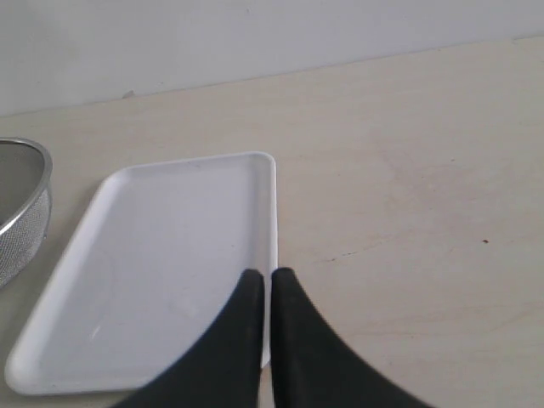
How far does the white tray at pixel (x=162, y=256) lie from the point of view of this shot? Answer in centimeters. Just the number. 38.7
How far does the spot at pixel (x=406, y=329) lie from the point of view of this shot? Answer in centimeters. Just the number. 29.0
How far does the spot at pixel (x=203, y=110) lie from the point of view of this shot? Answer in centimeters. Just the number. 63.4
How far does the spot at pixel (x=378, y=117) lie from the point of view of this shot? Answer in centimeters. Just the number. 53.6
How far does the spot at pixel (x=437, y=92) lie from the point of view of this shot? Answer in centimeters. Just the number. 56.9
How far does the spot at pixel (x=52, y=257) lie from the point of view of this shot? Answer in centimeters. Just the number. 41.1
